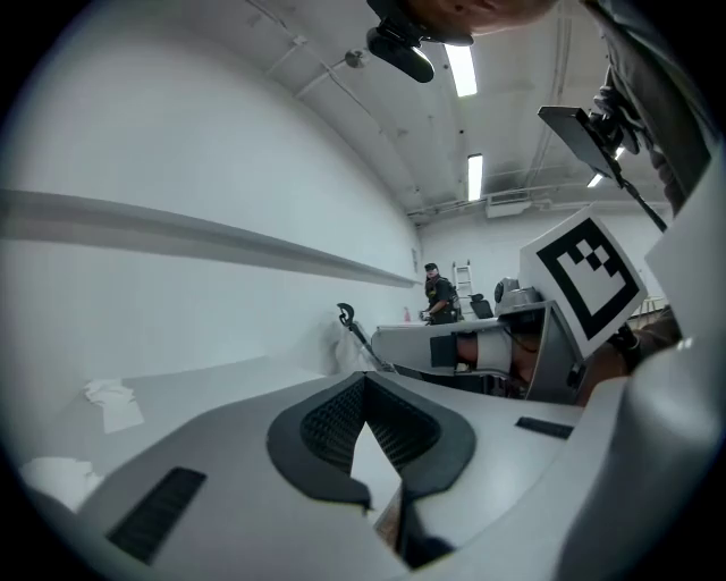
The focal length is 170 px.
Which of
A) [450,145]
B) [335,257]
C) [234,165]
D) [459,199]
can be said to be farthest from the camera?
[459,199]

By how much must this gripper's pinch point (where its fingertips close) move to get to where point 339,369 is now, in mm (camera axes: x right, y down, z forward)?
(-219, 700, 1408)

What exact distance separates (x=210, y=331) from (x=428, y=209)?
3921 millimetres

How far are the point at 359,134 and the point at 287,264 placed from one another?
6.006 ft

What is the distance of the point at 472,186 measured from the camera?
86.21 inches

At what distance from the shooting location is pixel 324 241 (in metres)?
1.33

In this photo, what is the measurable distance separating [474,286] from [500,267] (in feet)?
2.28

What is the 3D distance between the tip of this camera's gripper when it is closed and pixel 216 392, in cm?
76.1

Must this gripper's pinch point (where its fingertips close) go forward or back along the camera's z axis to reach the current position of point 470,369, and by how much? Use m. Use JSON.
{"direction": "back", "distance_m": 0.019}

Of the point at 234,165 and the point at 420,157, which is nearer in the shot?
the point at 234,165

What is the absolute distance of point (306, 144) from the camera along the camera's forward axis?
3.919ft

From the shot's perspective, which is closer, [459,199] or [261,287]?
[261,287]

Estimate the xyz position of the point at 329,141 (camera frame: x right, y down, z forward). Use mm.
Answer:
(-343, -1564, 1455)

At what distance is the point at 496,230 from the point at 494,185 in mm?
977

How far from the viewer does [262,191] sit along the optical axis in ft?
2.90

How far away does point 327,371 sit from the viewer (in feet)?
4.55

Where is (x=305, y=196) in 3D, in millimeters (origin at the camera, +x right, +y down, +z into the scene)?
(-430, -708, 1179)

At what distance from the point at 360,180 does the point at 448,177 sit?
1.75 metres

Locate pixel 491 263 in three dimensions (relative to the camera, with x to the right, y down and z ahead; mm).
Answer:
(2737, -543, 3095)

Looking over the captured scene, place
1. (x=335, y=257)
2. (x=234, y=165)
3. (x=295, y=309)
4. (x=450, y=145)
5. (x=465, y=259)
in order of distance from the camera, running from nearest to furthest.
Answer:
(x=234, y=165)
(x=295, y=309)
(x=335, y=257)
(x=450, y=145)
(x=465, y=259)

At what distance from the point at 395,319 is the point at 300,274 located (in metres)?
1.79

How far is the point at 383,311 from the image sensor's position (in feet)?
7.65

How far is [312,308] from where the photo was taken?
52.74 inches

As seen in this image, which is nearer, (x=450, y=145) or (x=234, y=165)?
(x=234, y=165)

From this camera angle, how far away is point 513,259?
284.6 cm

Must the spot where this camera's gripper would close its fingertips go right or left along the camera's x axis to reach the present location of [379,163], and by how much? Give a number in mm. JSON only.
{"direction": "right", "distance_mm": 243}

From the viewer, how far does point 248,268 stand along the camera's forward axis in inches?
36.93
